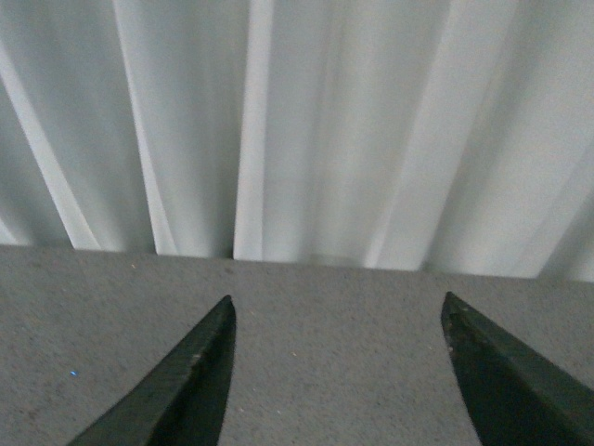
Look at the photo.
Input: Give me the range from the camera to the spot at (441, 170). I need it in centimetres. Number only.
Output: 45.1
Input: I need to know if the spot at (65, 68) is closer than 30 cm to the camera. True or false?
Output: False
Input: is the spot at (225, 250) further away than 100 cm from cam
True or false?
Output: False
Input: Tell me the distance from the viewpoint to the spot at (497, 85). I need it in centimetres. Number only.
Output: 38.9
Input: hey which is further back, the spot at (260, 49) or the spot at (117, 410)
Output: spot at (260, 49)
